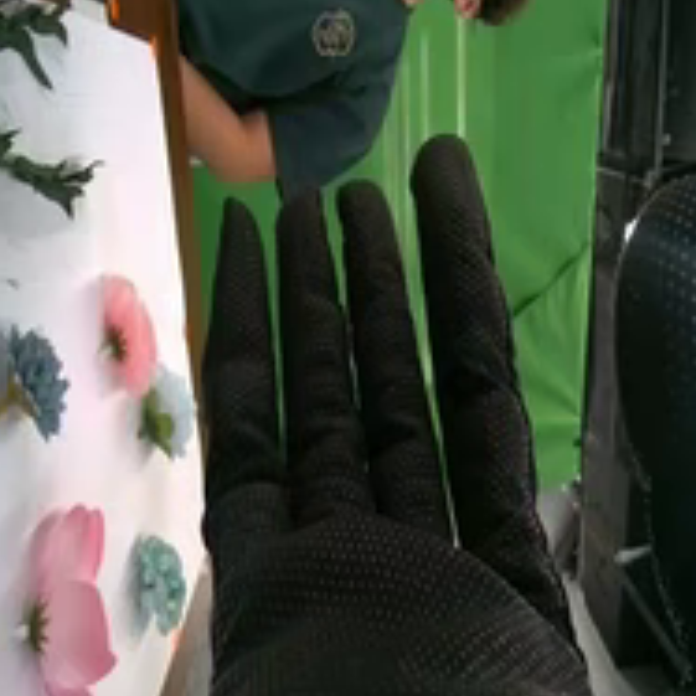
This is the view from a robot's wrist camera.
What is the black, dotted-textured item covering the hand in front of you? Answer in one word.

Glove

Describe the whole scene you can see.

A hand in a black textured glove reaches into the middle of the view with its fingers extended. On the left is a white surface with pink, blue and teal flowers and some dark green leaves. Behind the hand are a bright green backdrop and part of a person in a dark shirt, with black equipment on the right.

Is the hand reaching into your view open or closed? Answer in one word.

Open

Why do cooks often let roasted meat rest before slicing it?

Resting helps the meat hold on to its juices, so less runs out when it is cut.

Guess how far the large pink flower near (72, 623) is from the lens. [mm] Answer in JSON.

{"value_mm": 211}

